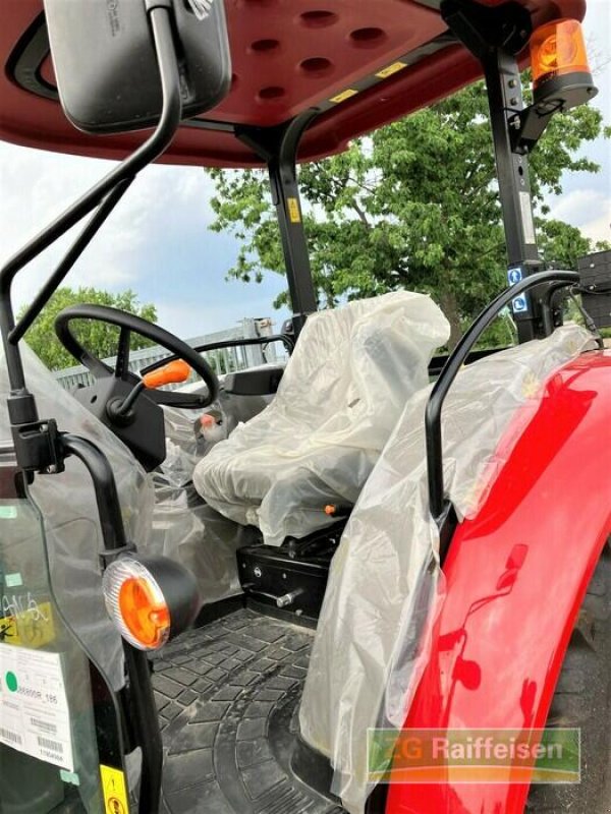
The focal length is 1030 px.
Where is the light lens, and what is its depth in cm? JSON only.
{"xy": [136, 603], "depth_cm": 157.0}
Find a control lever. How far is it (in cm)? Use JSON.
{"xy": [275, 598], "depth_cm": 242.0}
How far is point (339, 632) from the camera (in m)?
1.773
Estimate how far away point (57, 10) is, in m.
1.463
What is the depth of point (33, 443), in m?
1.617
